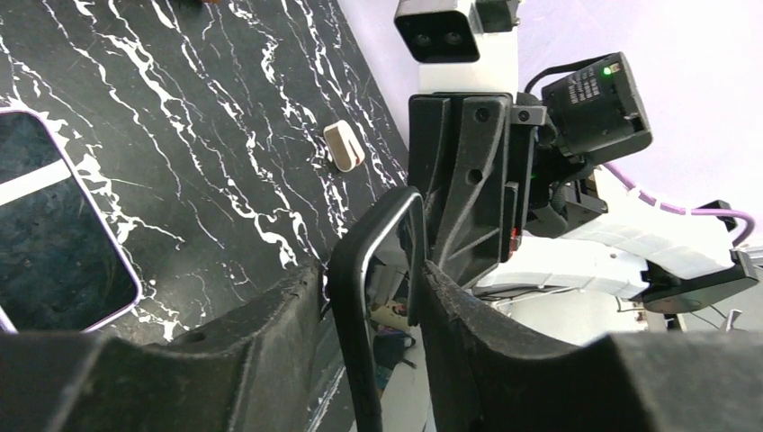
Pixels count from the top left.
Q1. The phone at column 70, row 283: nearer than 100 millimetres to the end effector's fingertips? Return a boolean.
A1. False

